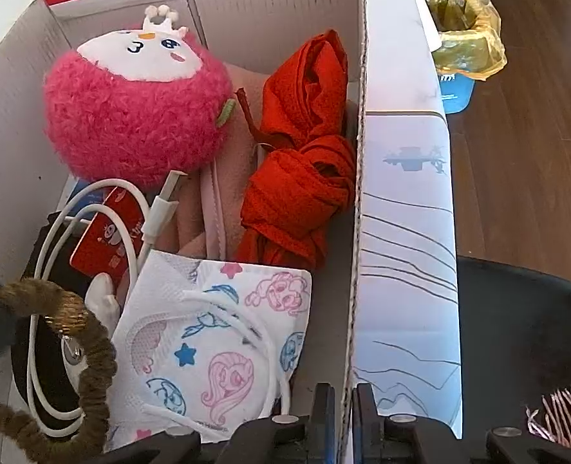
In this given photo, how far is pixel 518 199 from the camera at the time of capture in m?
1.068

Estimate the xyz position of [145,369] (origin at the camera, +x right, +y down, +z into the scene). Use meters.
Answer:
(-0.056, 0.053, 0.179)

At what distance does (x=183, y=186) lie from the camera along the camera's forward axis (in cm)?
23.5

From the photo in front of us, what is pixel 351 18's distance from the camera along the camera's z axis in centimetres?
26.4

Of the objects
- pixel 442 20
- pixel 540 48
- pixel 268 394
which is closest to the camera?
pixel 268 394

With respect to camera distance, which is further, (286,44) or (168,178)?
(286,44)

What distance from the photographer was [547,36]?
4.507 ft

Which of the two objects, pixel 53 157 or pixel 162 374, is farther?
pixel 53 157

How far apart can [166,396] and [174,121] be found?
4.65 inches

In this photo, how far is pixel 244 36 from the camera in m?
0.288

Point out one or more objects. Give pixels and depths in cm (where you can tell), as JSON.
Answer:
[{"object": "chair", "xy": [528, 345], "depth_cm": 51.7}, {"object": "open cardboard box", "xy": [364, 44]}, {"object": "red cloth", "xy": [307, 160], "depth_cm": 19.8}, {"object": "printed face mask", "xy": [216, 340], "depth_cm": 17.8}, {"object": "yellow bag", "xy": [465, 38], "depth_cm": 99.2}, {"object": "white cable", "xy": [39, 274]}]

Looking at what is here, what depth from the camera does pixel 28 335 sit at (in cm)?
23.2

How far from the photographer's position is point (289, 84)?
22.3cm

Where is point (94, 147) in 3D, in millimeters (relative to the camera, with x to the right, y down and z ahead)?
(-88, -40, 207)

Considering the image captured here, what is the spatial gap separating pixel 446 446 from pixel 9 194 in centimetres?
27.2

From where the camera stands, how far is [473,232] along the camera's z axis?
1.044 m

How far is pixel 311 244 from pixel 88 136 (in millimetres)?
113

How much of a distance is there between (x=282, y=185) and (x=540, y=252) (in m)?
0.986
